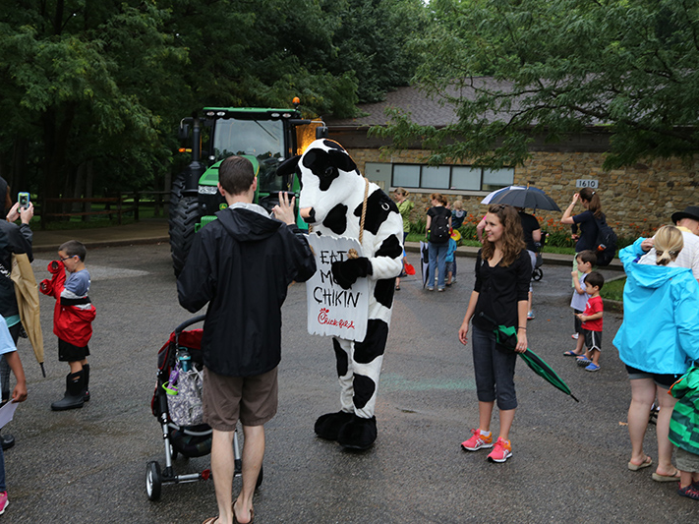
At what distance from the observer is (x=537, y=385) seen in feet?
21.0

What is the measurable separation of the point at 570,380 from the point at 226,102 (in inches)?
702

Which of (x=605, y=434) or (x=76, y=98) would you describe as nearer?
(x=605, y=434)

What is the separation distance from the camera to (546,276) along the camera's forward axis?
48.6 ft

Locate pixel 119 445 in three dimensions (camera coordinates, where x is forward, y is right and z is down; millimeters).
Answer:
(4630, -1642, 1312)

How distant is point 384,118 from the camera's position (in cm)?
2560

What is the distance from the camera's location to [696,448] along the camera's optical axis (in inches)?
157

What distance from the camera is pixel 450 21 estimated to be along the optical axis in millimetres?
14041

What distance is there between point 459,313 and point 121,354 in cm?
524

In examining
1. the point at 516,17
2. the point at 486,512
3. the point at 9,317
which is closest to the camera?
the point at 486,512

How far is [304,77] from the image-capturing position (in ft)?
75.4

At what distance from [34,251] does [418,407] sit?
1266 centimetres

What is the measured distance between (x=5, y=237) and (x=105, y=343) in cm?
324

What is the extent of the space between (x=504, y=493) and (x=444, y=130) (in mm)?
10148

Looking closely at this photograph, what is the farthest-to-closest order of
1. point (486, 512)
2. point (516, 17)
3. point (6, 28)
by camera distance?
1. point (6, 28)
2. point (516, 17)
3. point (486, 512)

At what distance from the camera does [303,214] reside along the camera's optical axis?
4.56 m

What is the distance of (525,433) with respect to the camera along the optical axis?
5.15 meters

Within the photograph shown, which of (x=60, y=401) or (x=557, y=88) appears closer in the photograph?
(x=60, y=401)

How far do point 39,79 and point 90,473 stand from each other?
12.7m

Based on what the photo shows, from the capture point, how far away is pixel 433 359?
739cm

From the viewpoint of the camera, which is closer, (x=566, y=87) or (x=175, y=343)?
(x=175, y=343)

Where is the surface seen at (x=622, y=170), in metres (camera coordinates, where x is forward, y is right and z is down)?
(20.00, 8.35, -2.79)

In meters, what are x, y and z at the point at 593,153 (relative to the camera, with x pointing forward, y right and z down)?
(20.40, 7.60, -3.37)
